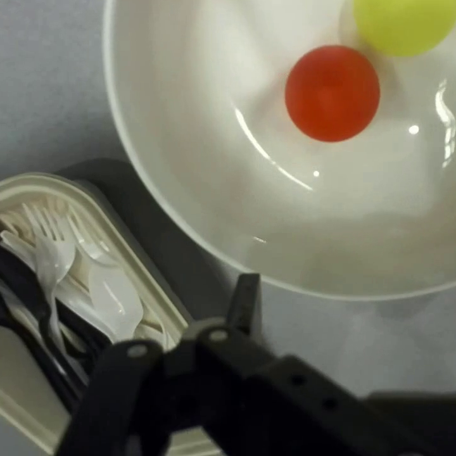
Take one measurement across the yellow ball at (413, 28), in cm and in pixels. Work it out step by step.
Actual size ≈ 3.9 cm
Endpoints: (356, 28), (453, 28)
Apparent size = 453 - 356 = 97 px
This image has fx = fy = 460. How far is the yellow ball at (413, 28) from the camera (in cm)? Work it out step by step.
Distance = focal length × actual size / apparent size = 460 × 3.9 / 97 = 18.5 cm
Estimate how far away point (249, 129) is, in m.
0.220
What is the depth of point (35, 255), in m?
0.282
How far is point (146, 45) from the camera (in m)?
0.174
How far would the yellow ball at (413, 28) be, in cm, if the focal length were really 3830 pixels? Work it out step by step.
Distance = focal length × actual size / apparent size = 3830 × 3.9 / 97 = 154.0 cm
